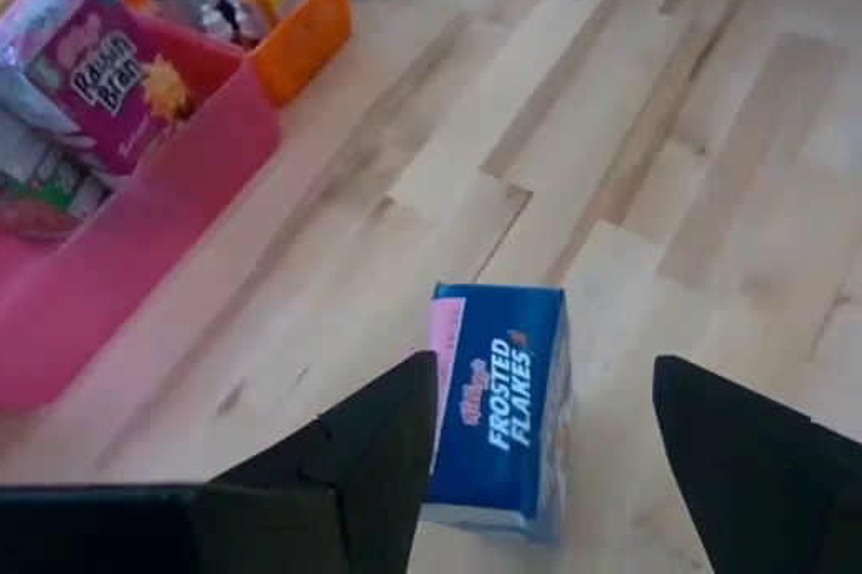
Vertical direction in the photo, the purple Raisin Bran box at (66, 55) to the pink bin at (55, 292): down.
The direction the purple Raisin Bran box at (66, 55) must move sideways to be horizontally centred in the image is right.
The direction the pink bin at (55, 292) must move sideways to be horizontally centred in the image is right.
